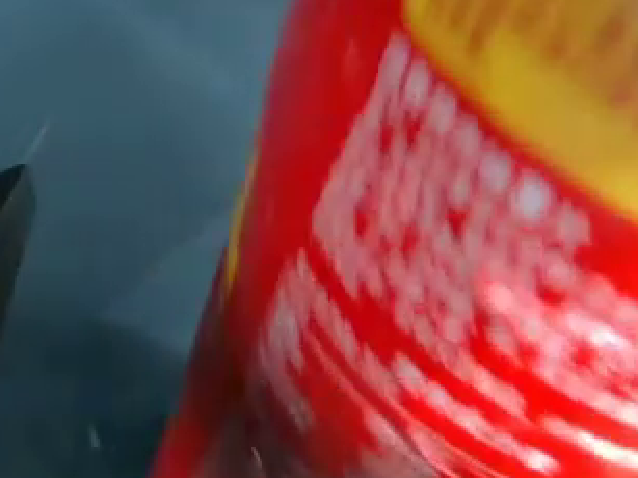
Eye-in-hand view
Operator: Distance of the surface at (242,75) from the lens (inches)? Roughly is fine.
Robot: It's roughly 10 in from the lens.
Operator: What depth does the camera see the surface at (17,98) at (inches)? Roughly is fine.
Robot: It's roughly 9 in from the lens.
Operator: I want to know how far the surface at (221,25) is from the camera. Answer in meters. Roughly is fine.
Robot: That's 0.26 m.
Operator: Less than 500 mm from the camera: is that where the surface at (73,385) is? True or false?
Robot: True
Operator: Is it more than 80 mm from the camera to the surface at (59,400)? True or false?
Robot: True
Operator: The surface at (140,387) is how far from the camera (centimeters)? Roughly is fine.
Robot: Looks like 19 cm.
